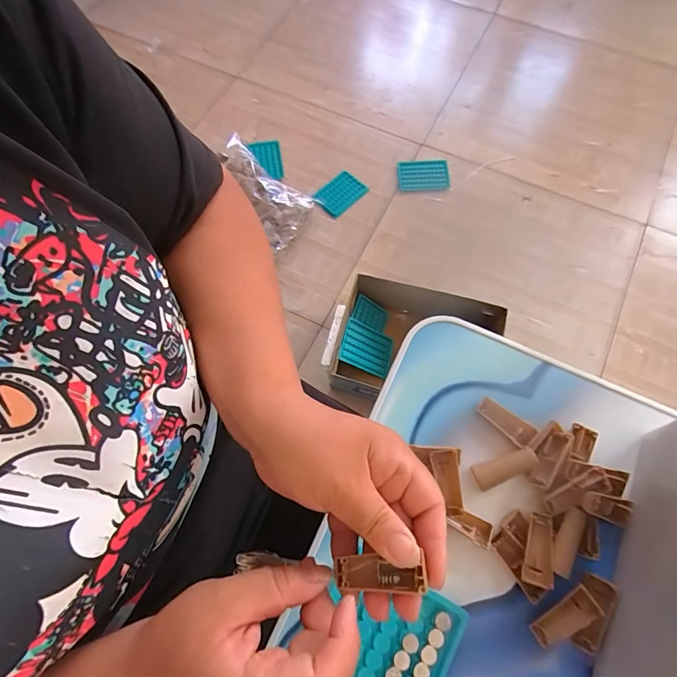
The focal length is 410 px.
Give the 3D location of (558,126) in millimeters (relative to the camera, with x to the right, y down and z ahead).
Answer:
(620, -597, 1155)

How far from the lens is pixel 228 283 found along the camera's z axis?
0.278 m

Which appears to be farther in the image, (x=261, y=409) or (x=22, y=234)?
(x=261, y=409)

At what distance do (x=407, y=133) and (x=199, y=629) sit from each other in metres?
1.218

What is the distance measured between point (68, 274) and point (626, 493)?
1.331ft

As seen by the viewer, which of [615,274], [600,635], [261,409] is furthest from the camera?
[615,274]

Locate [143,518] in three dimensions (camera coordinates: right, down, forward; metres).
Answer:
(-0.112, 0.104, 0.236)

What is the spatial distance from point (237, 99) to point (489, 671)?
1.345 m

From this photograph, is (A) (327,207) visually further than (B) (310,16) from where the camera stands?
No

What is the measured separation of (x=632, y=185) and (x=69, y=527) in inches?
55.09

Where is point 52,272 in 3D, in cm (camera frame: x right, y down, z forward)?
(-12.7, -2.9, 18.2)

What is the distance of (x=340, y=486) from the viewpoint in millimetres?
215

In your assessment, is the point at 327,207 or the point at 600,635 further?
the point at 327,207

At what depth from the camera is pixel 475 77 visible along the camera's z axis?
4.081 ft

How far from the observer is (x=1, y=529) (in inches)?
7.23

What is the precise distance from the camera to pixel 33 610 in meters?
0.189

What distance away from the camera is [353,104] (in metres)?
1.174

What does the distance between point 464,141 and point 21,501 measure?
4.074 feet

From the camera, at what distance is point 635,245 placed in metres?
1.045

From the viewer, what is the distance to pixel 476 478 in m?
0.335

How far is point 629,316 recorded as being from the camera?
38.08 inches

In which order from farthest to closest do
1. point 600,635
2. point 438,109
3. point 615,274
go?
point 438,109
point 615,274
point 600,635

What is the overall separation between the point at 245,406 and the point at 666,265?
3.915 ft
